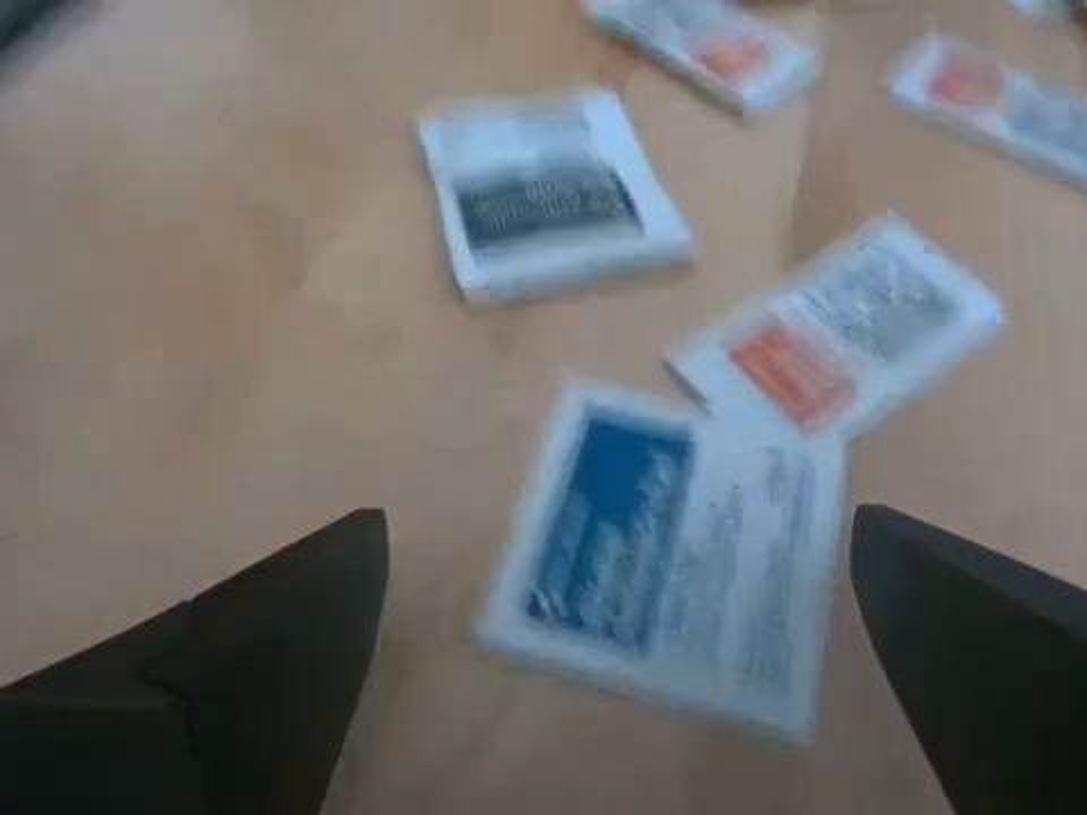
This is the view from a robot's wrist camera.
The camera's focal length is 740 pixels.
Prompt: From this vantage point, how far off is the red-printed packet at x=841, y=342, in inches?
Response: Looks like 6 in.

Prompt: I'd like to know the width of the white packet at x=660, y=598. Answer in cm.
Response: Approximately 5 cm.

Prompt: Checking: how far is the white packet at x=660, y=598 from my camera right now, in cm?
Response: Maybe 11 cm.

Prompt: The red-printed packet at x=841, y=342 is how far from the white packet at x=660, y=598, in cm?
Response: I'd say 6 cm.

